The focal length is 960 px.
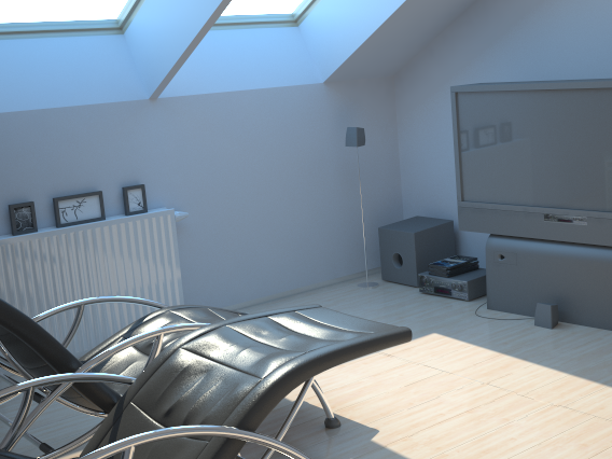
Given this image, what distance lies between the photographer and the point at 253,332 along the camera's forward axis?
363 cm

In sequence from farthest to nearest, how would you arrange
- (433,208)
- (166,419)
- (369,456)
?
(433,208), (369,456), (166,419)

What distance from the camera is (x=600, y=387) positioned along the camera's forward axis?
4592mm

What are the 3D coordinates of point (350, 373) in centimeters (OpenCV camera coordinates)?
(24, 77, 517)

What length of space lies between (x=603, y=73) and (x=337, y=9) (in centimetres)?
195

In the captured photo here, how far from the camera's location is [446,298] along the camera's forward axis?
6486 millimetres

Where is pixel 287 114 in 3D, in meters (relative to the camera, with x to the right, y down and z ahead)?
(-0.13, -0.82, 6.82)

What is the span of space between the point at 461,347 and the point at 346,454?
1.49 meters

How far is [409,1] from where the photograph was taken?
242 inches

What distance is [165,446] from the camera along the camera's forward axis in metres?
3.24

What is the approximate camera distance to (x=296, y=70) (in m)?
6.90

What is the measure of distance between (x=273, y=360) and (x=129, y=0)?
11.7 feet

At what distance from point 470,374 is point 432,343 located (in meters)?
0.61

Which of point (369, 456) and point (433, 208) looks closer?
point (369, 456)

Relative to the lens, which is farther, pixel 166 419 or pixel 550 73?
pixel 550 73

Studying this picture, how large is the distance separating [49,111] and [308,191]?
198 centimetres

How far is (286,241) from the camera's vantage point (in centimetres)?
692

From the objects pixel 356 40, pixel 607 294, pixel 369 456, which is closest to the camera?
pixel 369 456

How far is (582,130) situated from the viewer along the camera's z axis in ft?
17.8

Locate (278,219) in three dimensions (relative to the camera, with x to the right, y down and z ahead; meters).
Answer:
(-0.19, -0.07, 6.86)

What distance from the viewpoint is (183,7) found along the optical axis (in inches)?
222

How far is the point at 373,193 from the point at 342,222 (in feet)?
1.21
